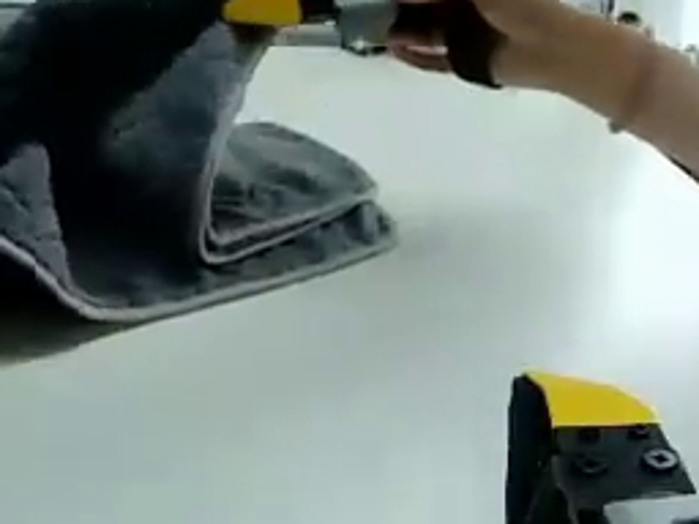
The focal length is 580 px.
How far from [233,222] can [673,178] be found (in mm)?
620

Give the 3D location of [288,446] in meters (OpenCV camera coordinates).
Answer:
(-0.018, 0.064, 0.195)

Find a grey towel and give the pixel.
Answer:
(86,162)

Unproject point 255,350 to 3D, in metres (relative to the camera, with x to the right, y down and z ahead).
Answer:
(-0.038, 0.038, 0.242)

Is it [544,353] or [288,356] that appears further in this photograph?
[544,353]

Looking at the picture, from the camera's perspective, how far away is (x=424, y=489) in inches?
7.40

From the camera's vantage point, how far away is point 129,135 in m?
0.249

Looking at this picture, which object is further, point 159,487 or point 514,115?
point 514,115

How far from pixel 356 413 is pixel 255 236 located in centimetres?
12.2

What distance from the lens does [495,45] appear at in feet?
1.035

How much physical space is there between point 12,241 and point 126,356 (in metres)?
0.065

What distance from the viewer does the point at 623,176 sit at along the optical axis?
64.6cm

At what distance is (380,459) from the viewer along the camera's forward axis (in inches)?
7.77

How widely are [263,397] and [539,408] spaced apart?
0.131 m

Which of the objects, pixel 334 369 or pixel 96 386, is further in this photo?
pixel 334 369

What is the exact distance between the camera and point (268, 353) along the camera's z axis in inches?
9.50

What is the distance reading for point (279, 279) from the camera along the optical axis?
0.294m

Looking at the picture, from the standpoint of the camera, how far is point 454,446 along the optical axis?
0.689 feet
